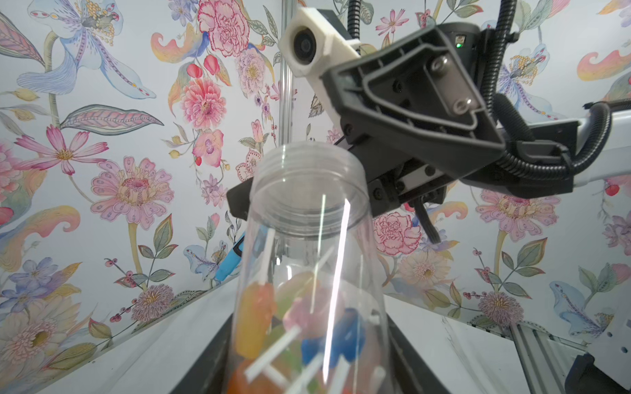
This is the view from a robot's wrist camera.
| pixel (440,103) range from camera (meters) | 0.099 |
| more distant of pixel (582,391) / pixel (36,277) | pixel (36,277) |
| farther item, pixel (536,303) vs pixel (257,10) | pixel (257,10) |
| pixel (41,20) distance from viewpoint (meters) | 0.346 |
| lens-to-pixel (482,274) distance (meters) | 0.635 |
